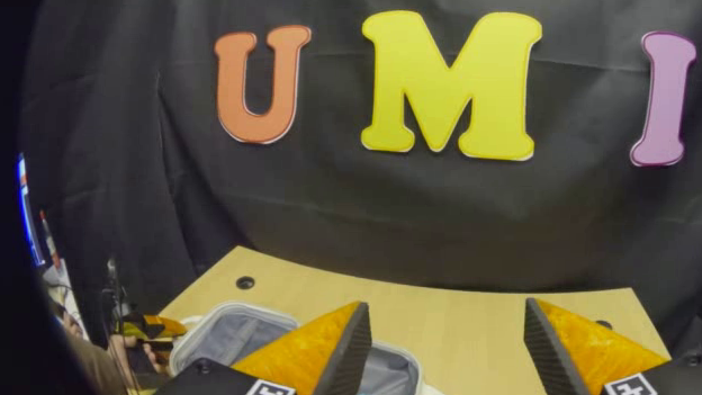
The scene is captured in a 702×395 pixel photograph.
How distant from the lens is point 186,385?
0.08 metres

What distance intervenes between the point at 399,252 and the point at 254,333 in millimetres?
389

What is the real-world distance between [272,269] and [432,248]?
0.43 metres

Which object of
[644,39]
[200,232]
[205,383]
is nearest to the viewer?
[205,383]

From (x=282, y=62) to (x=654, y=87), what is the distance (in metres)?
0.81

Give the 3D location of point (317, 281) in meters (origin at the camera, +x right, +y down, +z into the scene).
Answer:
(-0.089, 0.236, 0.900)

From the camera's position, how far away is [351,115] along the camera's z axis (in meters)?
0.78

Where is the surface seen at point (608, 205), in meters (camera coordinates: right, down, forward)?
(0.515, 0.025, 0.618)

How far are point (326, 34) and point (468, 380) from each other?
83.9cm

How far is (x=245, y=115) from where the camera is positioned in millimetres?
907

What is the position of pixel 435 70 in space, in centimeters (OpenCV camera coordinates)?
(15.6, -27.9, 65.9)

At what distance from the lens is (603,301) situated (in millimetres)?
701

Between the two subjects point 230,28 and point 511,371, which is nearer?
point 511,371

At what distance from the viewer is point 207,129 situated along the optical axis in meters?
0.98

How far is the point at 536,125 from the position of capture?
0.62 metres

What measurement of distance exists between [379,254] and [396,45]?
1.732 ft

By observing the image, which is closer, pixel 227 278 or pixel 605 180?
pixel 605 180

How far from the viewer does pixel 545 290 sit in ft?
2.45

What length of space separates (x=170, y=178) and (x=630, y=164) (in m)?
1.25

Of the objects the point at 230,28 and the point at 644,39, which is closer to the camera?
the point at 644,39

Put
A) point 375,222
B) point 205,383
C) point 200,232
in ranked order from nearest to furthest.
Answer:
point 205,383 < point 375,222 < point 200,232

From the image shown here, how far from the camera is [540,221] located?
2.217 ft

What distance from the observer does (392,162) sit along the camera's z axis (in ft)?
2.50
